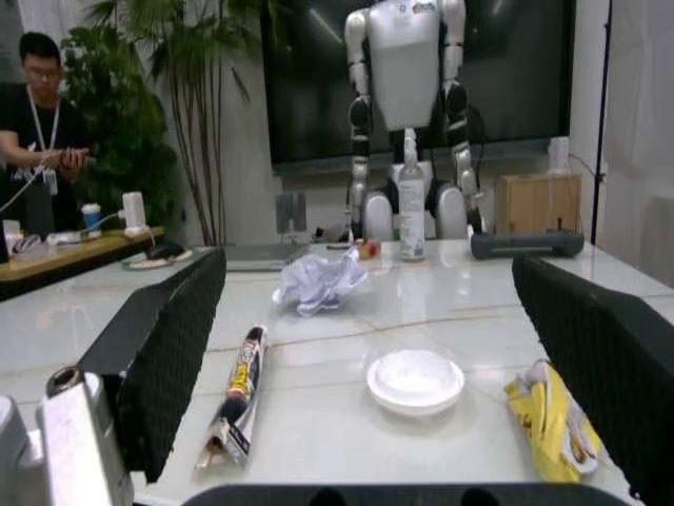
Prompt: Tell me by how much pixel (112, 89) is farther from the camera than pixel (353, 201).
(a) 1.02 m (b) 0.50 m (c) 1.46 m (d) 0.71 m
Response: (c) 1.46 m

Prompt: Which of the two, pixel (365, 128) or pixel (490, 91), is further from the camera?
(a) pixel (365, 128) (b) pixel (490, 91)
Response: (b) pixel (490, 91)

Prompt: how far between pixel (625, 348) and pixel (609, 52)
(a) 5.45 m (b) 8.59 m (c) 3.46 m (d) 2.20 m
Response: (d) 2.20 m

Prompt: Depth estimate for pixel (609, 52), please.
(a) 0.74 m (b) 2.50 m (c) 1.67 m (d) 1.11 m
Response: (c) 1.67 m

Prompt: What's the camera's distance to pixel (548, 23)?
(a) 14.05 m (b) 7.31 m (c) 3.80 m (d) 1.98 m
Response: (d) 1.98 m

